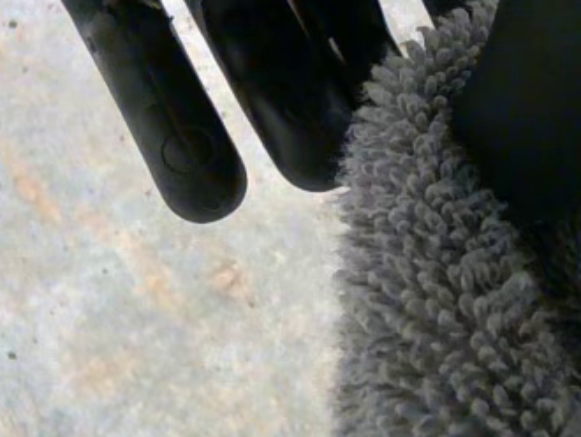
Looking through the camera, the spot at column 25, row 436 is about 26.3 inches away.
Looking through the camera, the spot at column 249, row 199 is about 27.3 inches away.
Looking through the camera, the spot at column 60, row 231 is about 27.5 inches away.
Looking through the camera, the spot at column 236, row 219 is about 27.3 inches away.
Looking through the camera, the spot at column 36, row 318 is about 27.0 inches away.
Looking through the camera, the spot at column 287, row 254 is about 26.9 inches away.
